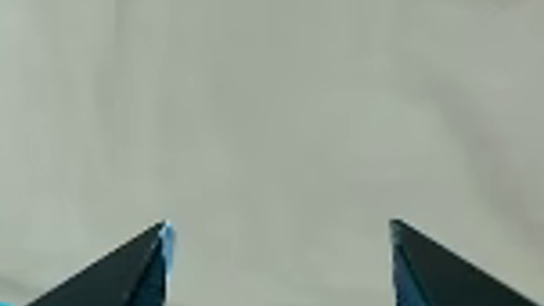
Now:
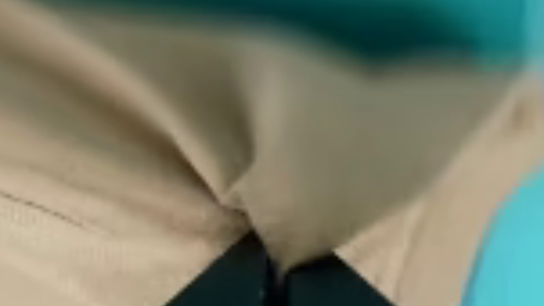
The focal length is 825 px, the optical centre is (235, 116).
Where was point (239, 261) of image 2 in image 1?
on the gripper
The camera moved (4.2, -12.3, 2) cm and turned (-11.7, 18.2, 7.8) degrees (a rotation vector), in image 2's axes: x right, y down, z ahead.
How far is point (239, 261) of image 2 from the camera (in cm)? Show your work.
In image 1: it moves with the camera, so can't triangulate
Depth ≈ 14.4 cm
